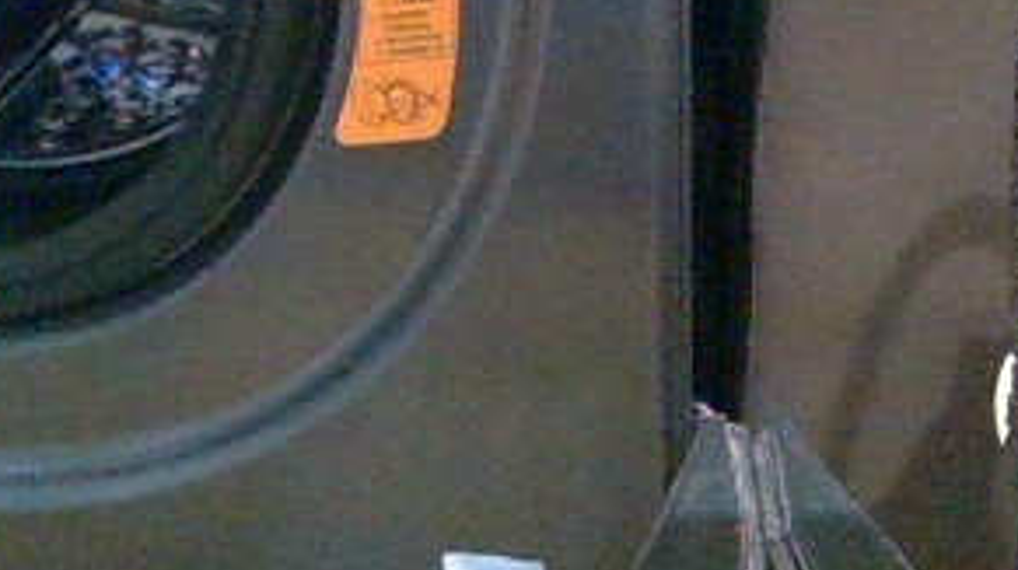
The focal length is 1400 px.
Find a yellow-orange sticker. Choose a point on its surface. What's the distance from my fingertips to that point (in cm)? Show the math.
Where the fingertips would meet: pixel (705, 452), depth ≈ 10.0 cm
Yellow-orange sticker: pixel (411, 15), depth ≈ 44.7 cm
Ahead = object depth - fingertip depth = 44.7 - 10.0 = 34.7 cm
Right of the fingertips ≈ -6.7 cm
Down from the fingertips ≈ -6.2 cm
Total distance = √(ahead² + right² + down²) = √(34.7² + (-6.7)² + (-6.2)²) = 35.9 cm
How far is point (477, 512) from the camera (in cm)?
55.4
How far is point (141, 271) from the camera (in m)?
0.529
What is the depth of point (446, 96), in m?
0.460
